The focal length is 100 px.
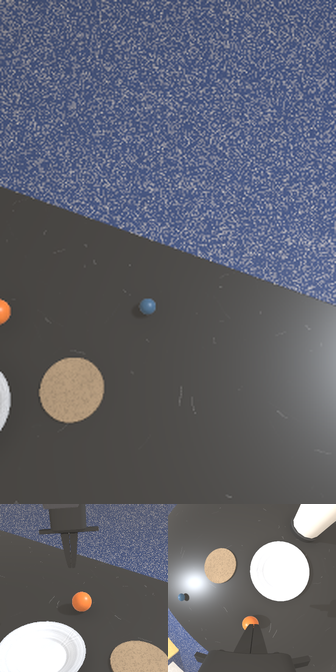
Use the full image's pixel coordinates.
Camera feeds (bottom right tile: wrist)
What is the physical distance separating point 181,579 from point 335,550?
503 mm

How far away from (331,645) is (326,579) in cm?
24.4

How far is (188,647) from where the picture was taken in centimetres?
110.4

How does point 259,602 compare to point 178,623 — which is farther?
point 178,623

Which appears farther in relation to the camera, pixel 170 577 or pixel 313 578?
pixel 170 577

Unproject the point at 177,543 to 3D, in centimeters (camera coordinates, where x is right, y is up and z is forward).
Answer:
(-28.5, 16.5, 26.3)

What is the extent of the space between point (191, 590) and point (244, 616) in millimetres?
185

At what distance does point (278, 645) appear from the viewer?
23.7 cm

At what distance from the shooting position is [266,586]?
8.72 inches

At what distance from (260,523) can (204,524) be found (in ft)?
0.609

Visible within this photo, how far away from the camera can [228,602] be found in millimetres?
247

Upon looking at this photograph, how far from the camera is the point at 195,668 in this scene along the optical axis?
1.146 metres

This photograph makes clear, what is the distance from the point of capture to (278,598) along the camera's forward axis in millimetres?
212

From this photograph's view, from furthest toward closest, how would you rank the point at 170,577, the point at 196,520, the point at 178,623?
the point at 178,623 → the point at 170,577 → the point at 196,520

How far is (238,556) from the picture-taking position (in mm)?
236

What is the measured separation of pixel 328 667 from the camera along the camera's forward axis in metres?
0.216

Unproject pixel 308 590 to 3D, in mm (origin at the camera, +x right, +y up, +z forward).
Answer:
(147, -7, 218)
